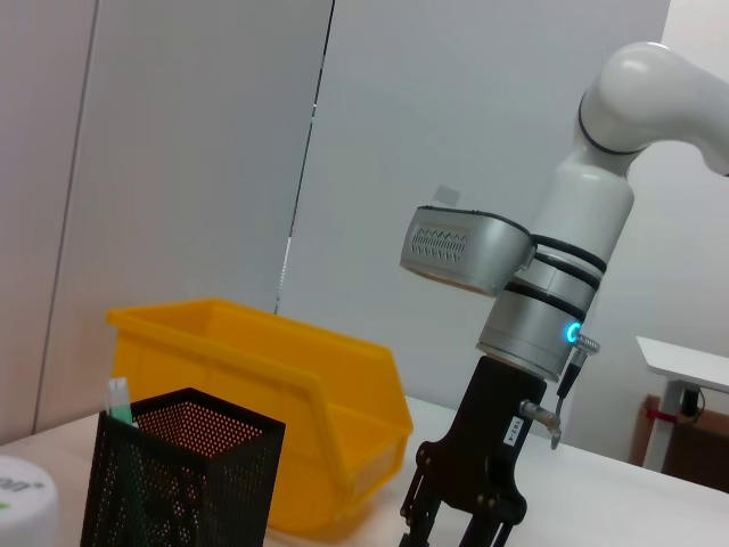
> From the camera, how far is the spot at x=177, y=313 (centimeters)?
57.9
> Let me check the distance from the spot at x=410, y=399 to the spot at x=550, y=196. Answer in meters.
0.453
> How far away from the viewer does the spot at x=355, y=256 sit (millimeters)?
879
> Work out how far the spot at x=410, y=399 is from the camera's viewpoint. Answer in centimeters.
85.7
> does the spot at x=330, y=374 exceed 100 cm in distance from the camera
nope
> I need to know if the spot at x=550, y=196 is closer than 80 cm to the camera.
yep
